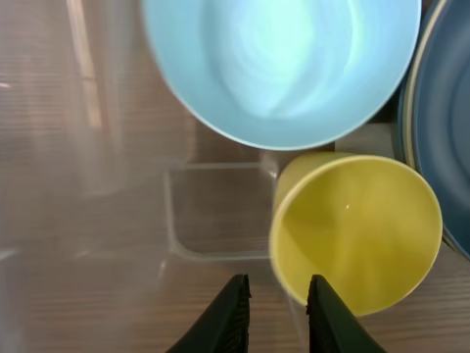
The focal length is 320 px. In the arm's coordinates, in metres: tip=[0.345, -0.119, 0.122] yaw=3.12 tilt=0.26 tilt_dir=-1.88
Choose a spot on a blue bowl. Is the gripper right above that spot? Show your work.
Blue bowl: at (284, 69)
Going straight down, the gripper lands at: (266, 187)
Gap right in the picture ~ 0.008 m
Gap up in the picture ~ 0.076 m
Picture right, in the arm's axes = (cos(yaw), sin(yaw)) = (cos(3.12), sin(3.12)) = (-1.000, 0.022)
Picture up, in the arm's axes = (-sin(yaw), cos(yaw)) = (-0.022, -1.000)
Move = gap right * picture right + gap up * picture up = 0.008 * (-1.000, 0.022) + 0.076 * (-0.022, -1.000) = (-0.010, -0.076) m
Target = tip + move = (0.345, -0.119) + (-0.010, -0.076) = (0.335, -0.195) m
Distance to move = sqrt((-0.010)**2 + (-0.076)**2) = 0.077 m
Lined up (within 0.02 m)? 0.077 >= 0.02, so no
